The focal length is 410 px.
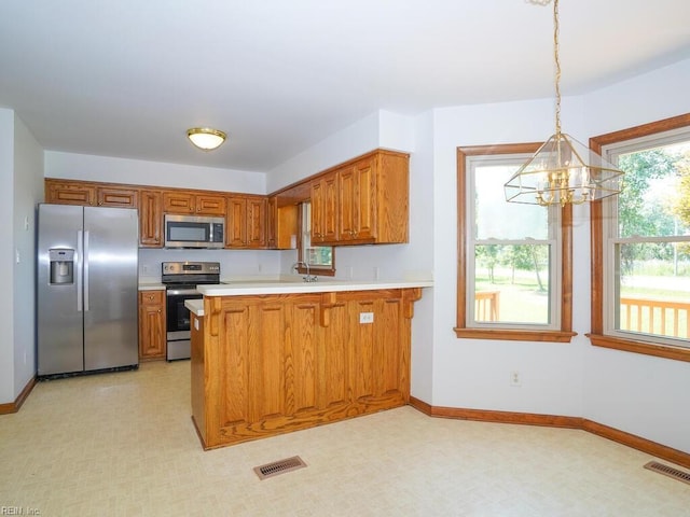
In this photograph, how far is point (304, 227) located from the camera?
566cm

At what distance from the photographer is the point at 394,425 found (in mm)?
3127

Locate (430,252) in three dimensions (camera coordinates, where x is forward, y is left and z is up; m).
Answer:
(3.40, -0.71, 0.05)

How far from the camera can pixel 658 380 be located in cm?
268

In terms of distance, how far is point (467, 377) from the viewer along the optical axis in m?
3.30

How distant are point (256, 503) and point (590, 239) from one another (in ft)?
9.29

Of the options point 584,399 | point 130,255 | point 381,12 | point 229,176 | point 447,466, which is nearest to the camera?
point 381,12

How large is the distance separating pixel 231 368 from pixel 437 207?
6.55 ft

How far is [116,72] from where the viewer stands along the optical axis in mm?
2754

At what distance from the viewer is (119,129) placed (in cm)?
398

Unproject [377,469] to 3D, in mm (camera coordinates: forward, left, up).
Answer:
(2486, -198, -1270)

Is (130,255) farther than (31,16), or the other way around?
(130,255)

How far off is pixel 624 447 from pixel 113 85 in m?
4.34

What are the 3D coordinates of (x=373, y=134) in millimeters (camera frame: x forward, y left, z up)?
(3510, -243, 1059)

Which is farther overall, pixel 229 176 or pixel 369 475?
pixel 229 176

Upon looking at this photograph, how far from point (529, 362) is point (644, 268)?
3.37 ft

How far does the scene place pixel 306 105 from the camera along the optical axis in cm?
335

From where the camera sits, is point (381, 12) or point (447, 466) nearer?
point (381, 12)

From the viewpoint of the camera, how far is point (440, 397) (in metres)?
3.33

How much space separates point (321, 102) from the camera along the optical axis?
3.30 metres

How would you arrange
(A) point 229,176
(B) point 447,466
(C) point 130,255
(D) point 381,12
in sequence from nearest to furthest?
(D) point 381,12 < (B) point 447,466 < (C) point 130,255 < (A) point 229,176

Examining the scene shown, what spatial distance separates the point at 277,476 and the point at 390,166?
8.11 feet

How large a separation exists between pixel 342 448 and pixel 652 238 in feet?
8.22
